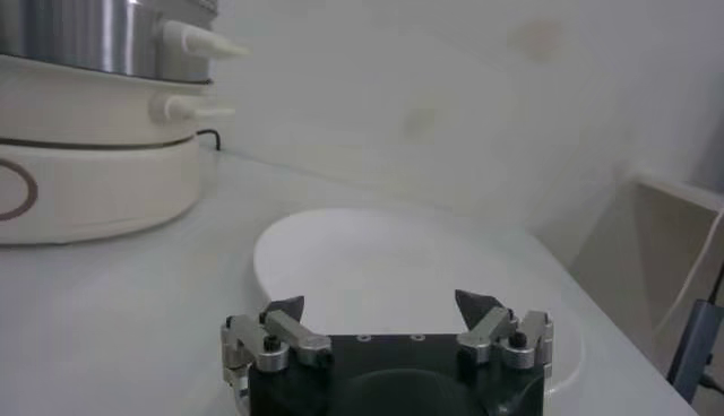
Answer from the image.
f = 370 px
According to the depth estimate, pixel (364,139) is 68.9 cm from the camera.
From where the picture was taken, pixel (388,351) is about 15.5 cm away.
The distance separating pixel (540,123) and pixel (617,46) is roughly 16.3 cm.
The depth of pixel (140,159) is 32.9 cm.
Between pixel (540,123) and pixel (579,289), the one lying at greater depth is pixel (540,123).
